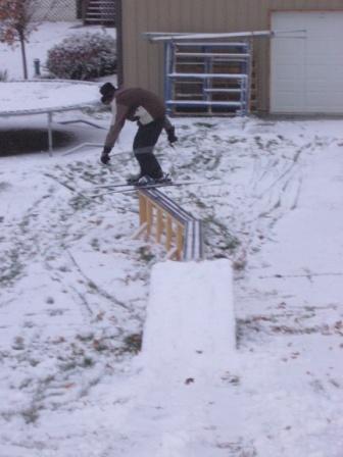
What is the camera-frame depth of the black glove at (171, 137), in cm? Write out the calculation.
Opposite edges: (169, 128), (173, 143)
Real span across the view ~ 21.1 cm
Apparent span = sqrt((173 - 169)**2 + (143 - 128)**2) = 16 px
Focal length ~ 1390 px
Distance from the camera = focal length * real span / apparent span = 1390 * 21.1 / 16 = 1833.1 cm
